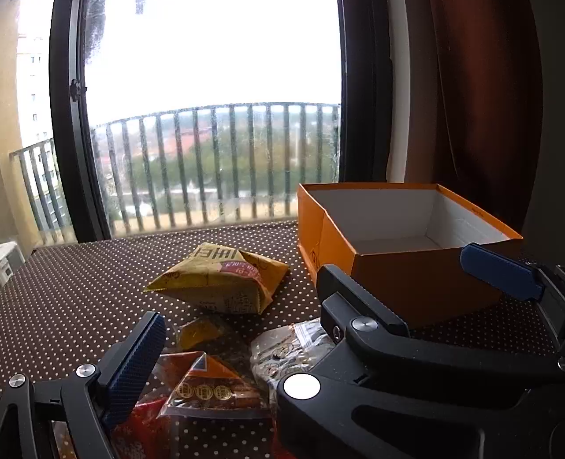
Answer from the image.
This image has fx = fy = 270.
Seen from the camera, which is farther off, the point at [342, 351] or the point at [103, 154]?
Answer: point at [103, 154]
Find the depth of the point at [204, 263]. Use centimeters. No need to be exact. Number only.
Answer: 29
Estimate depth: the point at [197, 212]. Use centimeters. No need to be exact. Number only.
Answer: 73
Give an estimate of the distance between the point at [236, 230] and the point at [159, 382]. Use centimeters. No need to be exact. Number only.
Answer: 35
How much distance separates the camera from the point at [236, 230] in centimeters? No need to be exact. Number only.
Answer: 53
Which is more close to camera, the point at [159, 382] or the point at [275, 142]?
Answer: point at [159, 382]
